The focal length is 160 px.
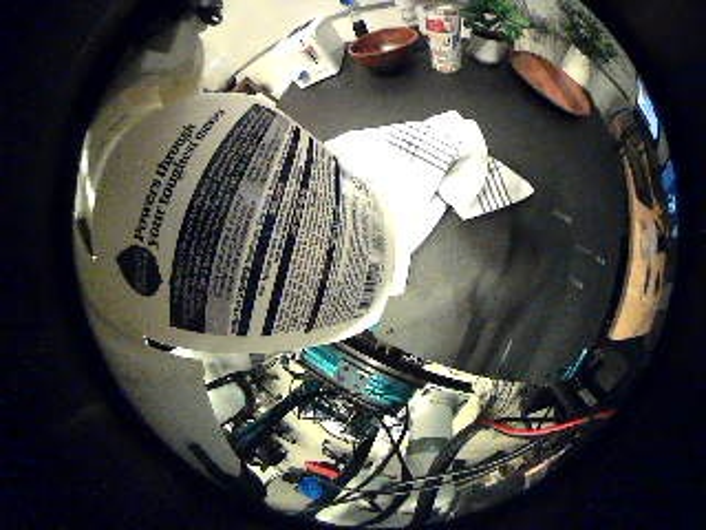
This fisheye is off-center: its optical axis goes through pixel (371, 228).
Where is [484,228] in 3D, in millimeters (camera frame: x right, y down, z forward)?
(178, 7, 239)

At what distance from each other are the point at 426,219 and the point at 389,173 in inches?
3.93

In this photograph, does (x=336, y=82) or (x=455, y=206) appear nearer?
(x=455, y=206)

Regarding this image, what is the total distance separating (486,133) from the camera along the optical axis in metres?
0.256

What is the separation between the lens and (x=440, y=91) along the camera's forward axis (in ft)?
0.983

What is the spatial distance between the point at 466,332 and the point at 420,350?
84 millimetres

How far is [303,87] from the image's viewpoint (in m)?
0.451

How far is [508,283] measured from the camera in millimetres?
211

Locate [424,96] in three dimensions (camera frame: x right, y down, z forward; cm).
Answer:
(11.3, -29.1, 30.9)

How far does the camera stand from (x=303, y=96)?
453 mm

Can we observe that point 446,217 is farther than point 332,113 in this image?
No

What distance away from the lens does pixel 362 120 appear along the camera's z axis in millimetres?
347

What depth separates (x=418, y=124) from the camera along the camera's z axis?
0.713 ft

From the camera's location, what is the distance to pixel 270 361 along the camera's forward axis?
349 millimetres

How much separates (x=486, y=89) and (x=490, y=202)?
29.3 cm

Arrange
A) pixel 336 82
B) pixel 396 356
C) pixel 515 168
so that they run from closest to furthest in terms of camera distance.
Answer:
pixel 515 168
pixel 396 356
pixel 336 82

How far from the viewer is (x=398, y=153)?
244 mm

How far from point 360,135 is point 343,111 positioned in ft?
0.572

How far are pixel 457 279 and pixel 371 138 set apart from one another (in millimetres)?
271

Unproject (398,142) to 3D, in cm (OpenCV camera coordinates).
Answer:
(3.5, -12.4, 23.5)

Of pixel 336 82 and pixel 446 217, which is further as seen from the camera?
pixel 336 82

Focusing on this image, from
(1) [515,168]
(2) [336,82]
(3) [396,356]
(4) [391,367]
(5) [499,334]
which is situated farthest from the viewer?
(2) [336,82]

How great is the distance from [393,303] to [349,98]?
0.497 meters
